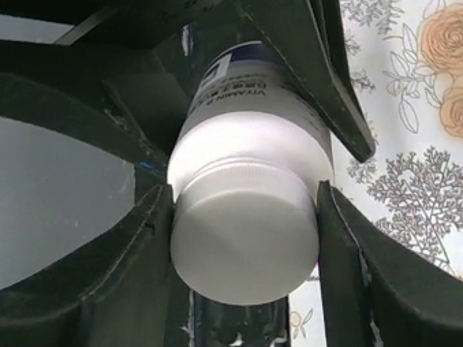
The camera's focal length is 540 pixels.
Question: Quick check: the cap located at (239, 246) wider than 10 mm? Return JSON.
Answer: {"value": true}

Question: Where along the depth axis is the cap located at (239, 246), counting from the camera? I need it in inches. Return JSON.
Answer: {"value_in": 5.4}

